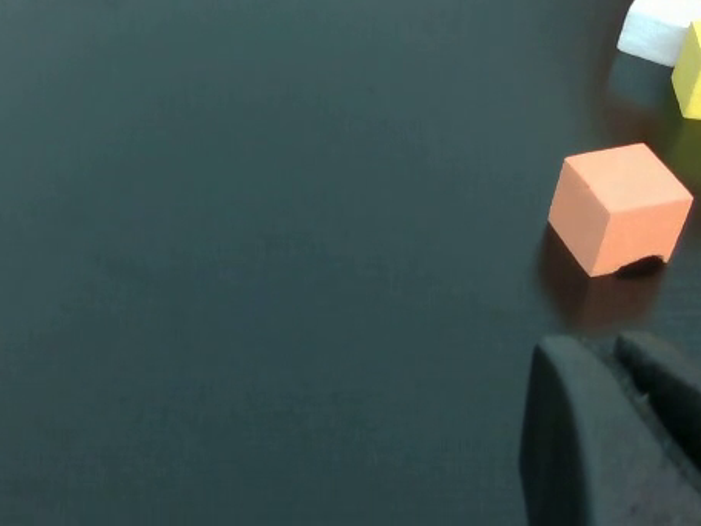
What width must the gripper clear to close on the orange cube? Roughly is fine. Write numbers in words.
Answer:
Six centimetres.
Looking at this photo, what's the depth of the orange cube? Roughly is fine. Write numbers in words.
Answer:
Thirty-eight centimetres.
